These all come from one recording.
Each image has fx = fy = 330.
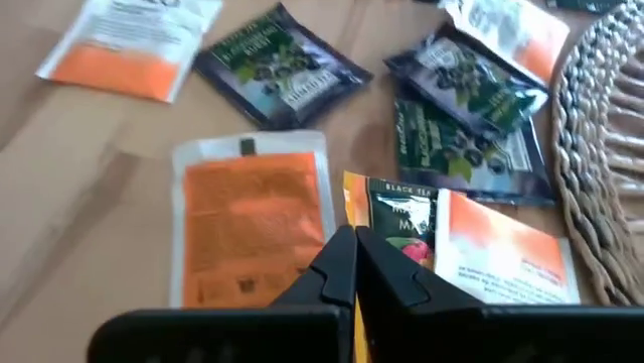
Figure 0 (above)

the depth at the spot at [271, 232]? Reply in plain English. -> The photo places the spot at [271, 232] at a depth of 132 millimetres.
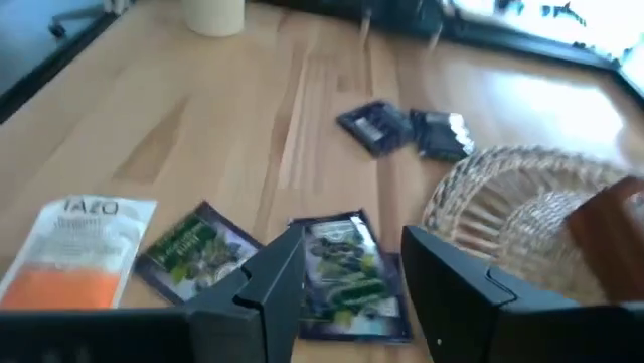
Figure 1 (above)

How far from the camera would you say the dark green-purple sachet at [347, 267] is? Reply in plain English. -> The camera is separated from the dark green-purple sachet at [347, 267] by 230 millimetres.
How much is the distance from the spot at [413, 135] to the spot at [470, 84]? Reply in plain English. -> The estimated distance from the spot at [470, 84] to the spot at [413, 135] is 164 millimetres.
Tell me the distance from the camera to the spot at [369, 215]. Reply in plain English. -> The spot at [369, 215] lies at roughly 268 millimetres from the camera.
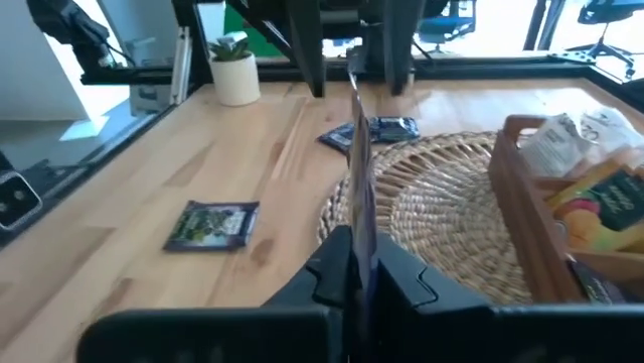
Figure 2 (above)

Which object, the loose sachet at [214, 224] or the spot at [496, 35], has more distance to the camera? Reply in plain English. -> Of the loose sachet at [214, 224] and the spot at [496, 35], the one sitting further away is the spot at [496, 35].
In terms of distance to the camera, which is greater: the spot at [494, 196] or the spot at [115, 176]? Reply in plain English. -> From the camera's viewpoint, the farther of the spot at [494, 196] and the spot at [115, 176] is the spot at [115, 176].
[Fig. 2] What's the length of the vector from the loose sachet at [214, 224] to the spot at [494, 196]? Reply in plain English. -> Taking depth into account, the loose sachet at [214, 224] and the spot at [494, 196] are 274 millimetres apart.
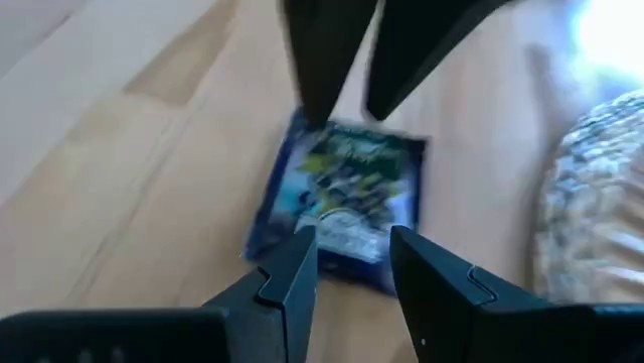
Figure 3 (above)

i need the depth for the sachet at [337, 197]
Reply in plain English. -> The sachet at [337, 197] has a depth from the camera of 138 millimetres.
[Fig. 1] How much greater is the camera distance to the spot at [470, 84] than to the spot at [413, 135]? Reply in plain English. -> From the viewpoint, the spot at [470, 84] is farther than the spot at [413, 135] by approximately 97 millimetres.
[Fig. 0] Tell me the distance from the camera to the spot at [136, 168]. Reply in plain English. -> Seen from the camera, the spot at [136, 168] lies at a depth of 141 millimetres.
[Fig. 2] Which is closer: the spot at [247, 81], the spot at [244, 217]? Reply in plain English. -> Of the two, the spot at [247, 81] and the spot at [244, 217], the one nearest the camera is the spot at [244, 217].
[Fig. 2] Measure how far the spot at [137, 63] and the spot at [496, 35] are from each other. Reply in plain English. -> The spot at [137, 63] and the spot at [496, 35] sit about 2989 millimetres from each other.
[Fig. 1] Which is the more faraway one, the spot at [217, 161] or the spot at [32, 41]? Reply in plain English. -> As for the spot at [217, 161] and the spot at [32, 41], the farther away is the spot at [32, 41].
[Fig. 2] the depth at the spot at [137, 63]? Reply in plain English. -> The spot at [137, 63] is at a depth of 728 millimetres.
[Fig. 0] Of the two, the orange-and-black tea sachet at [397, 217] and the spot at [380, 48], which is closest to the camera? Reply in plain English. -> Of the orange-and-black tea sachet at [397, 217] and the spot at [380, 48], the lower depth value goes to the orange-and-black tea sachet at [397, 217].
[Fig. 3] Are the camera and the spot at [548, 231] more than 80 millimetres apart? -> Yes
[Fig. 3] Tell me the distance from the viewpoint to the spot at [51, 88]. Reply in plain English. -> The camera is separated from the spot at [51, 88] by 151 millimetres.
